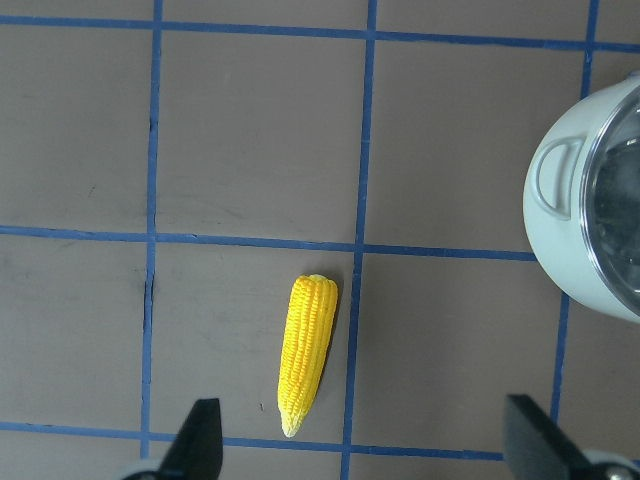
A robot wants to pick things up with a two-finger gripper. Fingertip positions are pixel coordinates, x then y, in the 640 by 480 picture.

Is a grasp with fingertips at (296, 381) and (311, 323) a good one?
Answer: No

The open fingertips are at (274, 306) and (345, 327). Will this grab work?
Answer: Yes

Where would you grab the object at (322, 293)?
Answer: [[274, 346], [334, 358]]

